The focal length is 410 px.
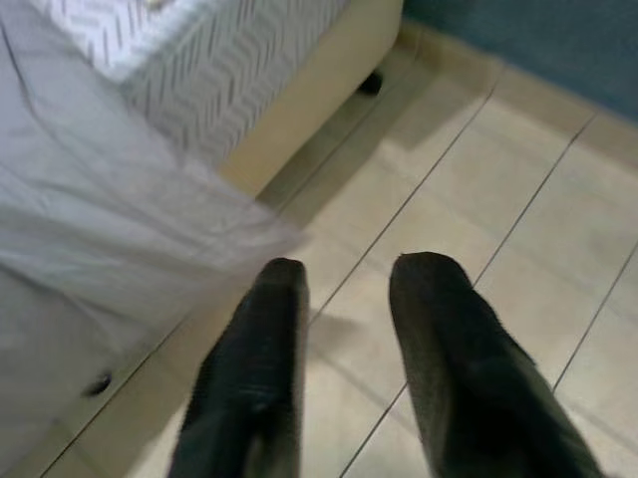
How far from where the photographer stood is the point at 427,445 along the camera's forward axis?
7.5 cm

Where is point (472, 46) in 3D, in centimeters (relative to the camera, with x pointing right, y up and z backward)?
(30.0, 38.3, -80.1)

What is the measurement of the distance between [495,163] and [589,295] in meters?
0.30

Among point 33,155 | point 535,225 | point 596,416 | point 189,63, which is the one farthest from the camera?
point 535,225

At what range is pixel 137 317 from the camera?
1.474 feet

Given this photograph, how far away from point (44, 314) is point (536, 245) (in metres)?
0.78

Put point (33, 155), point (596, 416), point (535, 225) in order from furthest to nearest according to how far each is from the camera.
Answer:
point (535, 225) > point (596, 416) > point (33, 155)

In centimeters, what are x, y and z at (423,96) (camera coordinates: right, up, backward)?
(22.3, 31.3, -88.6)

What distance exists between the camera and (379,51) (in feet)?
2.64

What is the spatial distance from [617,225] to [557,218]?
11.8 centimetres

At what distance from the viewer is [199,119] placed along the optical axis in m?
0.48

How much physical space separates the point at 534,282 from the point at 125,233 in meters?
0.69

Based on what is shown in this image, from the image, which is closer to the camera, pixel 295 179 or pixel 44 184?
pixel 44 184

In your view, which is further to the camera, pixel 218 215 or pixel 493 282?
pixel 493 282

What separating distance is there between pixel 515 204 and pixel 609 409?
0.39 metres

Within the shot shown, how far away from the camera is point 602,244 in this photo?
2.538 feet

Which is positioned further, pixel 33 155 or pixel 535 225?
pixel 535 225

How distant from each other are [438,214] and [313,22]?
42.2cm

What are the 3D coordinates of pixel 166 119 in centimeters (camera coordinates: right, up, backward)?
(-16.9, 12.9, -43.9)

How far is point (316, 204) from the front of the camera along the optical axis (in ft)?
2.66

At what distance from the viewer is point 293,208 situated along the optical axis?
0.81 meters

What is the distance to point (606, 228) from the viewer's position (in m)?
0.79

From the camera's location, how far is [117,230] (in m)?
0.38
